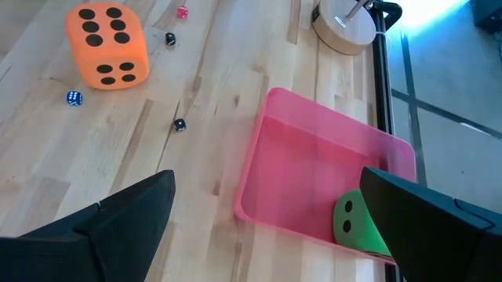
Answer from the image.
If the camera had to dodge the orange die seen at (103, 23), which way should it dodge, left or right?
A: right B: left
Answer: A
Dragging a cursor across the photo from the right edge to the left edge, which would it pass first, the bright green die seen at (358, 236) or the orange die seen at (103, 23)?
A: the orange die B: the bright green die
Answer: B
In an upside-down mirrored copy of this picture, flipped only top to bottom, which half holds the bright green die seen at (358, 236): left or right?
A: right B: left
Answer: A
